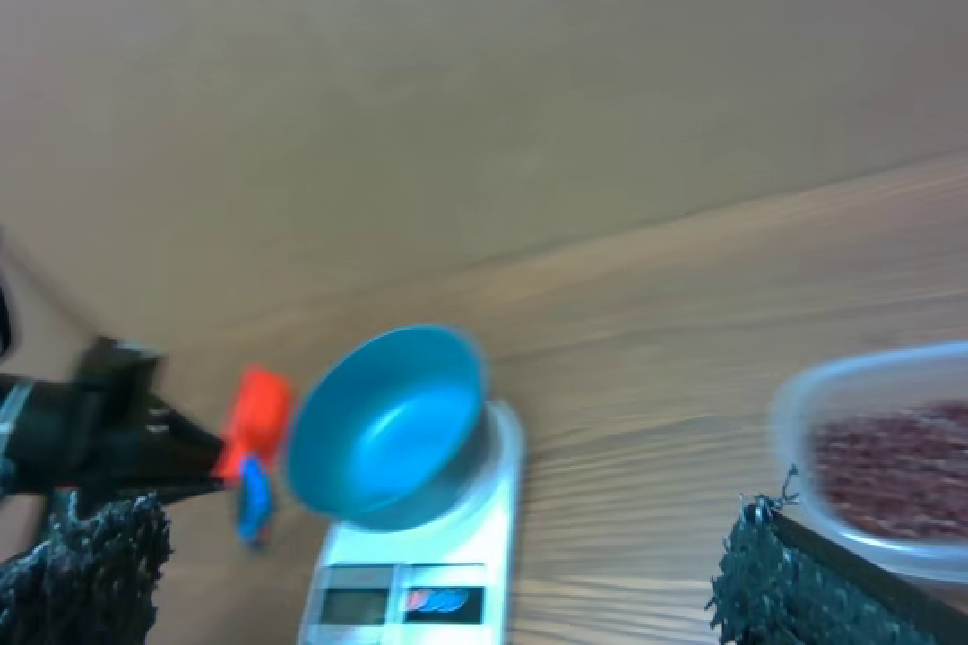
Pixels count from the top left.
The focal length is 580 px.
Left or right of the gripper: the blue bowl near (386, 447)?
Answer:
left
from the fingertips, is the white scale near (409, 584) under 6 inches away
Answer:
Nope.
How far in the gripper's pointing direction does the blue bowl lie beyond the fingertips, in inches? A rough figure will do.
Answer:
13
